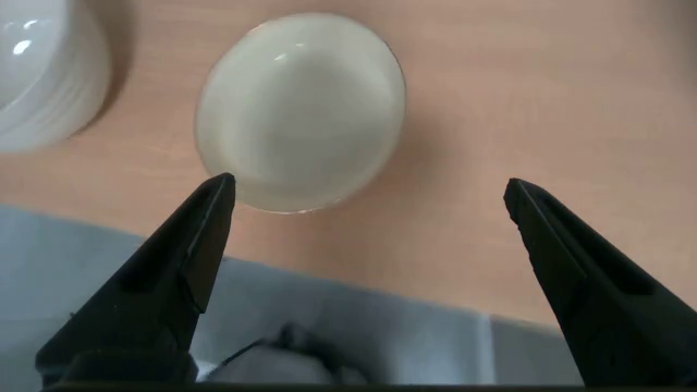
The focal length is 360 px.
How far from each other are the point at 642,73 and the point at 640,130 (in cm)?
3.6

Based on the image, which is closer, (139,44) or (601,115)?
(601,115)

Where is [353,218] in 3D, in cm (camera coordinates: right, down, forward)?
(0.4, 1.6, 24.5)

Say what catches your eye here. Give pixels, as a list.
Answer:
- shallower bowl (300, 109)

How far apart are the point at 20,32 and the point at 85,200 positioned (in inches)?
5.80

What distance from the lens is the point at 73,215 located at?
29.4cm

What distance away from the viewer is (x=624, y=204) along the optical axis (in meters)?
0.207

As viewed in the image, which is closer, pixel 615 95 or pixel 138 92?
pixel 615 95

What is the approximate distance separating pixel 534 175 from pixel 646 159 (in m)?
0.061

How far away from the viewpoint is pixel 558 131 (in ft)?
0.730

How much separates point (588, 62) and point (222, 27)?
0.272 m

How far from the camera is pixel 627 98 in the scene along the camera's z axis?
21.6cm

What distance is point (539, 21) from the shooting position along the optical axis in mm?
235

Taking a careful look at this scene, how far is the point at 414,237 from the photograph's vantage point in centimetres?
23.4

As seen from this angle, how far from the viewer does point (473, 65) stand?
24.2 cm

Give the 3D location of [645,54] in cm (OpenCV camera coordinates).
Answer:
(18.3, -8.6, 21.9)

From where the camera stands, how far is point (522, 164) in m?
0.224

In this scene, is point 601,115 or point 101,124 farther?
point 101,124
